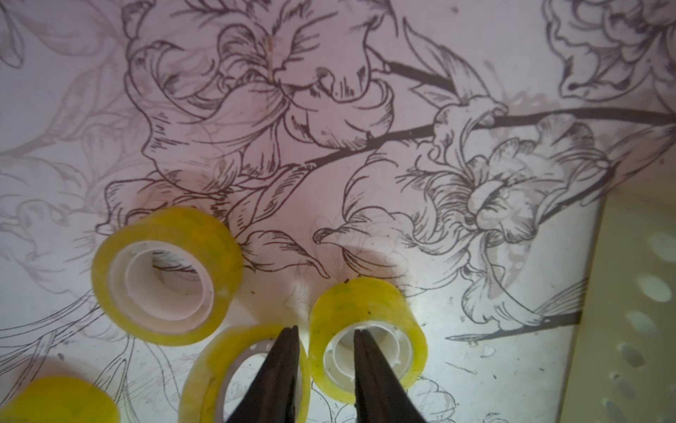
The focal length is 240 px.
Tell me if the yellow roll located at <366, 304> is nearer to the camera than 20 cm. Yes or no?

yes

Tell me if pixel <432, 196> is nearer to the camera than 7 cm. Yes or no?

no

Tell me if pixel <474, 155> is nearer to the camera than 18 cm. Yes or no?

yes

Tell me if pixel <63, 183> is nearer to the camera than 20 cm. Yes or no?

yes

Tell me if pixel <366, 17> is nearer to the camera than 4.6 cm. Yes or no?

no

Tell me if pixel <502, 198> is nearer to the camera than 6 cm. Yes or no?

no

